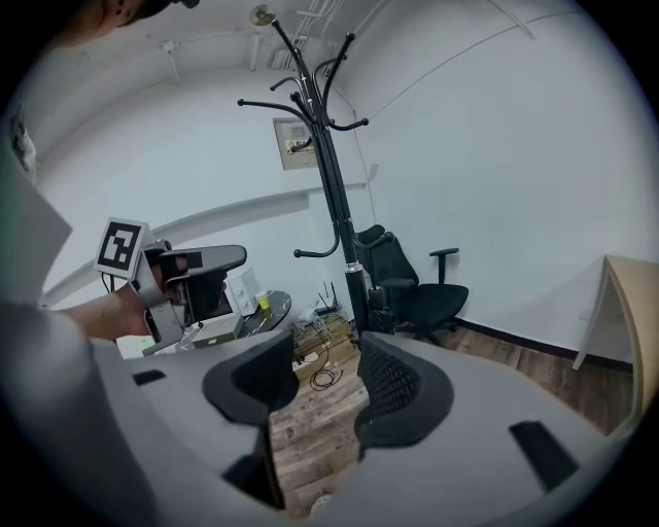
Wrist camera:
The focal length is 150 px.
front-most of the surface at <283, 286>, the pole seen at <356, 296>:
the pole seen at <356, 296>
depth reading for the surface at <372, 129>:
126cm
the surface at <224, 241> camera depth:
114cm
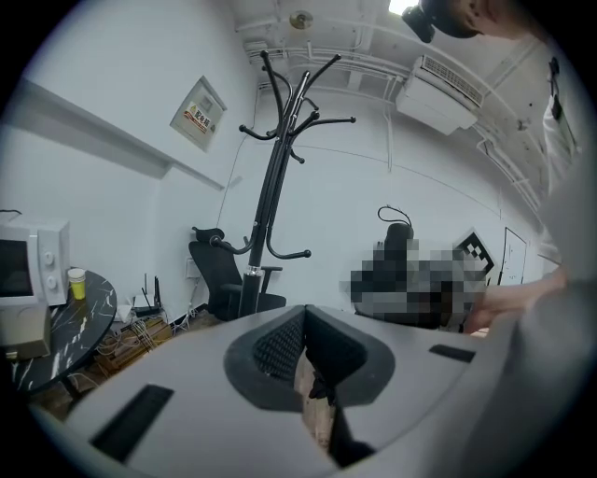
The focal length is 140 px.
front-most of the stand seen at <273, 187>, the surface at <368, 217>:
the stand seen at <273, 187>
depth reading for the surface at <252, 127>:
147cm
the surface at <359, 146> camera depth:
137cm
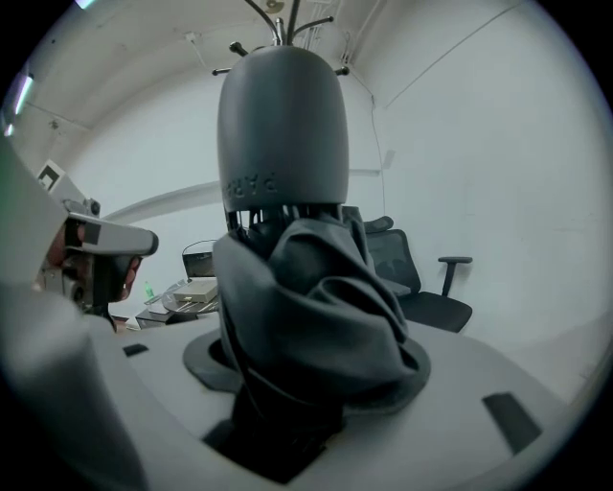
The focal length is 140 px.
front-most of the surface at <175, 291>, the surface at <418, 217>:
the surface at <175, 291>
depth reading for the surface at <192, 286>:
69cm
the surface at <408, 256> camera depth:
104cm
